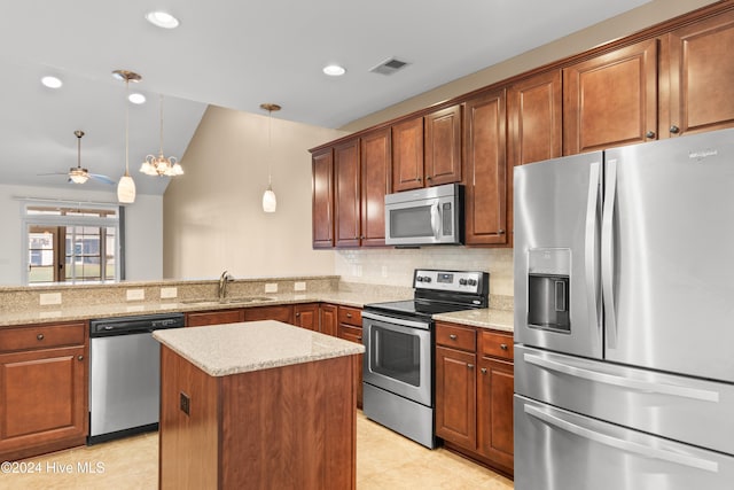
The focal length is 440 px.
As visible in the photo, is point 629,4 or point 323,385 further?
point 629,4

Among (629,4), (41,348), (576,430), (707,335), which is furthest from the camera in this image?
(41,348)

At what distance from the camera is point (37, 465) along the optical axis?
285 centimetres

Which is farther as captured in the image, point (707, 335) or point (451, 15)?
point (451, 15)

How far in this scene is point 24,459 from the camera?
2918 mm

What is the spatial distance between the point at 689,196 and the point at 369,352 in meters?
2.40

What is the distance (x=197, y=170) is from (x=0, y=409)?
5.77 m

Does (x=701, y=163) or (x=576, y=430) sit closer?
(x=701, y=163)

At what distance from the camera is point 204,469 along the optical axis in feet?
5.41

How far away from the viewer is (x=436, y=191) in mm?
3266

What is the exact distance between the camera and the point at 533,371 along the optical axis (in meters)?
2.24

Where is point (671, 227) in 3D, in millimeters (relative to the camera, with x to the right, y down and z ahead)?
(1210, -68, 1751)

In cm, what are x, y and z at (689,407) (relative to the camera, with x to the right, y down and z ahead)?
(124, 62, 169)

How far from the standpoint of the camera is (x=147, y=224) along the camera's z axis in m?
9.23

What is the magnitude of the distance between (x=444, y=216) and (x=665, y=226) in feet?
5.19

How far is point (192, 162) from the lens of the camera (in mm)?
8227

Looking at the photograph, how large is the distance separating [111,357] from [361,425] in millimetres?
1905

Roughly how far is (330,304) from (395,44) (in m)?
2.27

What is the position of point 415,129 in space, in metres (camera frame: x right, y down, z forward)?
(0.39, -0.94, 3.56)

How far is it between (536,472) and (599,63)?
7.06 ft

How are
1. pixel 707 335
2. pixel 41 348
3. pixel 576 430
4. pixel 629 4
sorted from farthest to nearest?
pixel 41 348 > pixel 629 4 > pixel 576 430 > pixel 707 335

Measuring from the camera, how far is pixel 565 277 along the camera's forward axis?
2109mm

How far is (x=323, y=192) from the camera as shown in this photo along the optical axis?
4594 mm
